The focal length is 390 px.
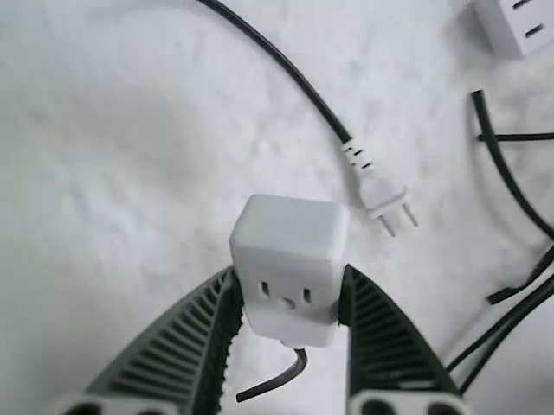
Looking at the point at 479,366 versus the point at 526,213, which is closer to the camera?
the point at 526,213

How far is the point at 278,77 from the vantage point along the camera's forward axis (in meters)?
0.176

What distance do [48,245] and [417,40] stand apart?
21.0 cm

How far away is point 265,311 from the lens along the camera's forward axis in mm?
122

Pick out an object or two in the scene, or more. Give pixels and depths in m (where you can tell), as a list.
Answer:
- loose two-prong plug [385,203]: 0.196 m
- worktop [113,173]: 0.194 m
- black cord [277,380]
- white socket cube [290,234]: 0.103 m

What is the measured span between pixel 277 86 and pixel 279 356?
0.513 feet

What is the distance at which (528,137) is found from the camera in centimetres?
18.0

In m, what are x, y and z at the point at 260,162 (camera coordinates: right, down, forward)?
(-0.009, -0.022, 0.191)

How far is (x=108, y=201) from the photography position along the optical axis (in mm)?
200

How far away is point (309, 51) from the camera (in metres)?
0.172

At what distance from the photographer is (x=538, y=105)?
179mm

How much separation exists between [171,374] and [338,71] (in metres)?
0.142

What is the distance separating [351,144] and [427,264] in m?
0.080

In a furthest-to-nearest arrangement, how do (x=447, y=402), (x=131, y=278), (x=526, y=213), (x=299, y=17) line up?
(x=131, y=278)
(x=526, y=213)
(x=299, y=17)
(x=447, y=402)

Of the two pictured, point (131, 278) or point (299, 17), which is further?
point (131, 278)

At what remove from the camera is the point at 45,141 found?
0.189 metres

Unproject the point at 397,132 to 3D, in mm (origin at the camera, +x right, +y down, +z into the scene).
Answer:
(56, -36, 185)

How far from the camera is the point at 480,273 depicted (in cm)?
21.3
